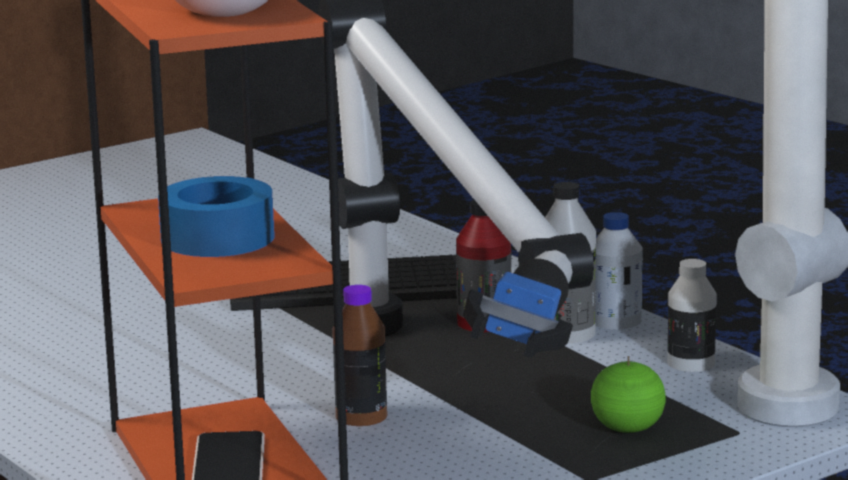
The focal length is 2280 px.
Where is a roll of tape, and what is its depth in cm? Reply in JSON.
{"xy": [220, 216], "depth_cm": 223.6}
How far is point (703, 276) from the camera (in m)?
2.602
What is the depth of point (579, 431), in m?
2.468
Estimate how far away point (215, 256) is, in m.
2.248
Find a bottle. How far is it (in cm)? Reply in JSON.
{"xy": [618, 275], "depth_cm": 273.1}
